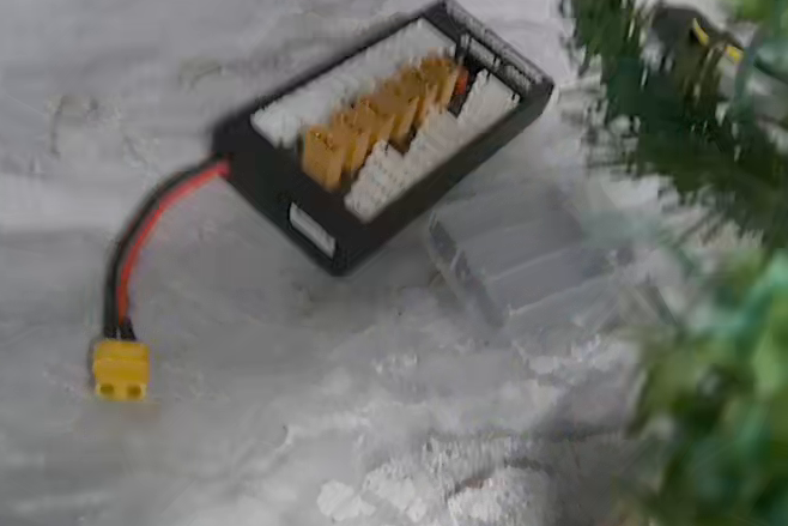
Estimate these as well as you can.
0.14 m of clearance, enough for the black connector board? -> Yes
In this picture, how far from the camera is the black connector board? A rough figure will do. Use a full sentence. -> The black connector board sits 0.29 m from the camera.
